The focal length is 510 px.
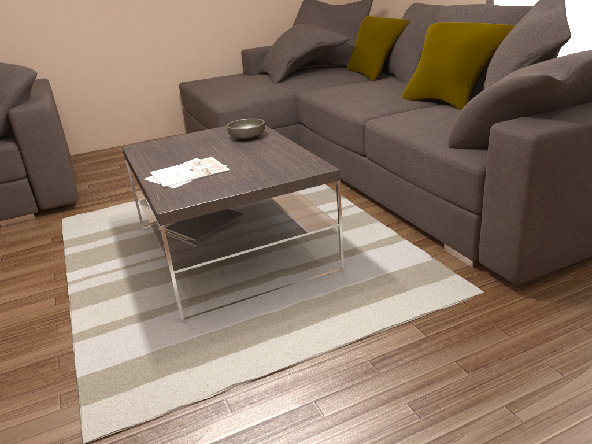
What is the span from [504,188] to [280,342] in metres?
1.17

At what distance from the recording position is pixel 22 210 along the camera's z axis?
3493 millimetres

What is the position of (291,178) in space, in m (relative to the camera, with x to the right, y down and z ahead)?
(-0.02, -0.20, 2.35)

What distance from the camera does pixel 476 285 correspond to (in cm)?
244

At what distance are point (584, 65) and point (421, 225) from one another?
1.10 metres

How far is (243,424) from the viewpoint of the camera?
5.92ft

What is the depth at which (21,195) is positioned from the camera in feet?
11.3

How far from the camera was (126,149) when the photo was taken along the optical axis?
2968 millimetres

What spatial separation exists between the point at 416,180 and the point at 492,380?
120cm

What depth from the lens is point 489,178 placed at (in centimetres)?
228

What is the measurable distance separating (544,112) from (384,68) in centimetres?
229

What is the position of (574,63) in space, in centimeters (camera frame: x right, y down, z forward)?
(118, -67, 216)

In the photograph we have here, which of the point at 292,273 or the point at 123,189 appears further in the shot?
the point at 123,189

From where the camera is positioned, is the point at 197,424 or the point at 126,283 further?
the point at 126,283

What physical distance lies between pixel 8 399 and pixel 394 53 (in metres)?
3.52

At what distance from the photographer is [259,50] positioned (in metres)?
4.80

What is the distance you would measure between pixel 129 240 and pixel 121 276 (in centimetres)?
43

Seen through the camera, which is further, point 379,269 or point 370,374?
point 379,269

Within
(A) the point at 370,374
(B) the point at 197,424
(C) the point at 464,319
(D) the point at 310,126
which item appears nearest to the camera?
(B) the point at 197,424

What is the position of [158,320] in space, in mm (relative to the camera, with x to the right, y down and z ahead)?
(-642, 459, 2387)

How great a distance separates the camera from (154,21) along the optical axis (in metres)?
4.72

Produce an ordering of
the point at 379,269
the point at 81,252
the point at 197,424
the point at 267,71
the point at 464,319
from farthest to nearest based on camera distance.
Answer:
the point at 267,71, the point at 81,252, the point at 379,269, the point at 464,319, the point at 197,424

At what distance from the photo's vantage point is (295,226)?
2.55 m
